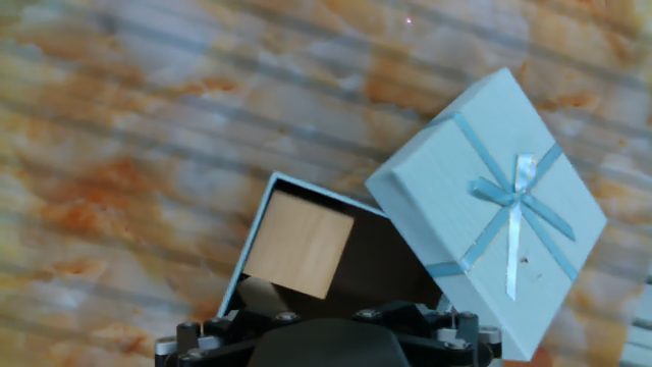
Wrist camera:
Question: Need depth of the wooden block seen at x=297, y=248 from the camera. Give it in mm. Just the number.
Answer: 306

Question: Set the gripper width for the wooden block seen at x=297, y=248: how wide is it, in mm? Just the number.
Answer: 58

